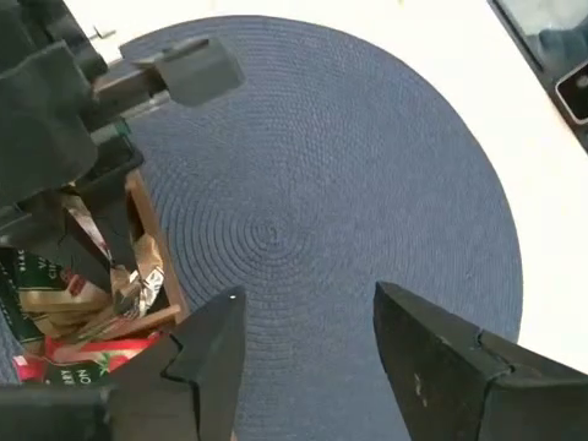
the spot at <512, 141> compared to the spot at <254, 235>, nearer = the spot at <254, 235>
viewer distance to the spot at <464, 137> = 33 cm
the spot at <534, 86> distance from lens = 37 cm
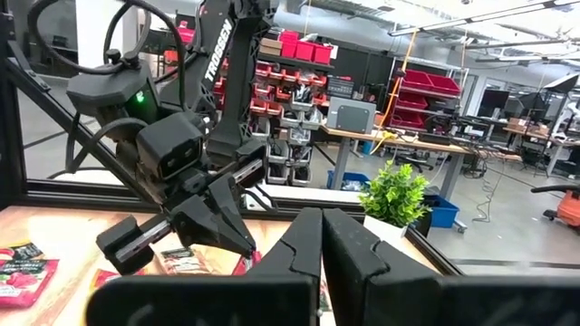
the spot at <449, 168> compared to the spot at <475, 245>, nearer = the spot at <475, 245>
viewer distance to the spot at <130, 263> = 26 cm
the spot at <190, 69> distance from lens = 38 cm
